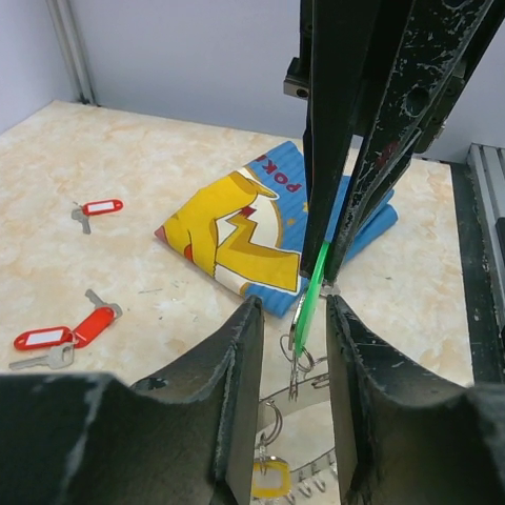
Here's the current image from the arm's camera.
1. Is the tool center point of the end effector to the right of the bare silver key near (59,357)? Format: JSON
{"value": true}
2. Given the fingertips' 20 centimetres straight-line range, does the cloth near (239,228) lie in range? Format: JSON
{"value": false}
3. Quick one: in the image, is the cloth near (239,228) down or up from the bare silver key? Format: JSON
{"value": "up"}
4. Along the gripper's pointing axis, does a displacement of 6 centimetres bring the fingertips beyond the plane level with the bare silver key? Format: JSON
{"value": false}
